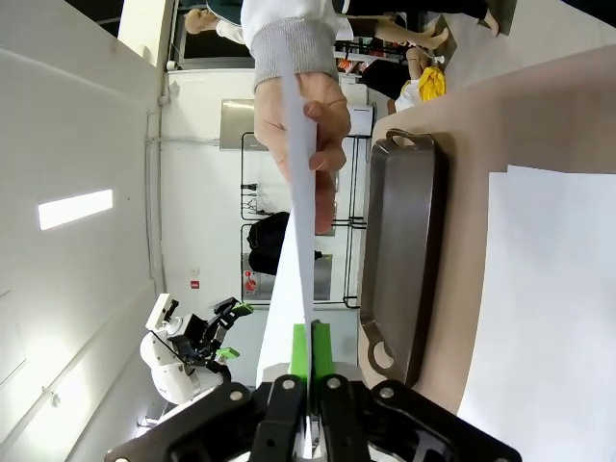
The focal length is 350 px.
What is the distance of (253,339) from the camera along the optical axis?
15.734 feet

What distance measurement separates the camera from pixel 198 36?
382.9 cm

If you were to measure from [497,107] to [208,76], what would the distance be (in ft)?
14.364

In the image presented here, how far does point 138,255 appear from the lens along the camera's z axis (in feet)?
12.154

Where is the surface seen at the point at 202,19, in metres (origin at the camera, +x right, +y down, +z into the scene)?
(-0.672, -1.379, 1.778)

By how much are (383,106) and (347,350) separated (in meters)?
3.161

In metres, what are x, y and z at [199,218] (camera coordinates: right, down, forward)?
(-1.429, -0.288, 4.318)

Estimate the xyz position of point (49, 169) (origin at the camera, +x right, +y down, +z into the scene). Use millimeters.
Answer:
(-1899, -520, 1978)

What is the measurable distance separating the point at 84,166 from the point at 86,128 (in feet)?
1.058

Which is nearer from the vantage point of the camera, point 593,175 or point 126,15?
point 593,175

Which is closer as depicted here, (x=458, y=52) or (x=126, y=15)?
(x=458, y=52)

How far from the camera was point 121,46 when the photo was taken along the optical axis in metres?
2.656

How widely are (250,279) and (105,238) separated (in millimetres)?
2069

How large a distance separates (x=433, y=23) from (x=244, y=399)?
2646 mm

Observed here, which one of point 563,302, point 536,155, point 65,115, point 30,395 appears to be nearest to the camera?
point 563,302

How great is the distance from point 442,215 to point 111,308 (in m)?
3.474

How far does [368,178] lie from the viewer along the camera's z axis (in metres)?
4.257

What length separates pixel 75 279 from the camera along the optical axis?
7.885 feet

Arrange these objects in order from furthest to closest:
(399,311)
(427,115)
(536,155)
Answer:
(399,311) → (427,115) → (536,155)

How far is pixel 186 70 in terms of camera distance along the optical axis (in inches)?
152.47

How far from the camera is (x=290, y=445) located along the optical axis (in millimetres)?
73

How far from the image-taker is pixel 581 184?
19.0cm

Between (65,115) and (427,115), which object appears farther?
(65,115)
